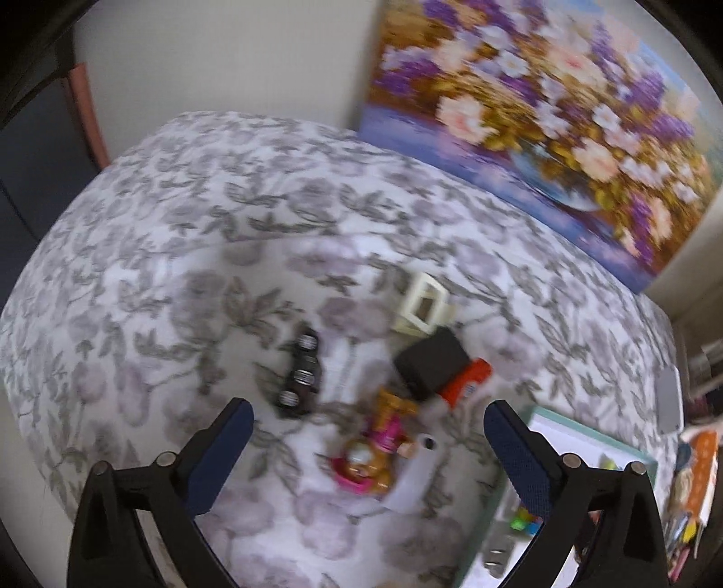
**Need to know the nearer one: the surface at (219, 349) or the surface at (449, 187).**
the surface at (219, 349)

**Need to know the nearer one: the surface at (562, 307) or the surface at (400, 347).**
the surface at (400, 347)

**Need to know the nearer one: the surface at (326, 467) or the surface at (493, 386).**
the surface at (326, 467)

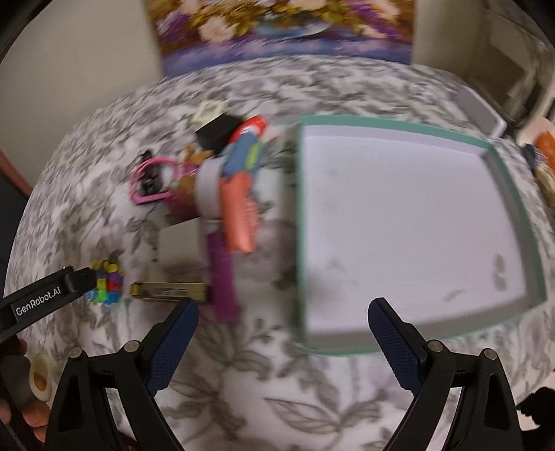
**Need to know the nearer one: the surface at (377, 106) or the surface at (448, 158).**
the surface at (448, 158)

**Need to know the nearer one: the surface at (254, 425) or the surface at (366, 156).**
the surface at (254, 425)

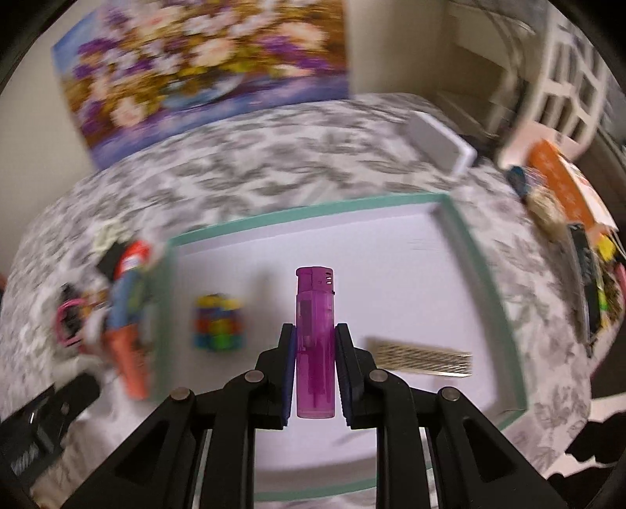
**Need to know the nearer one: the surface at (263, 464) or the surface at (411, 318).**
the surface at (263, 464)

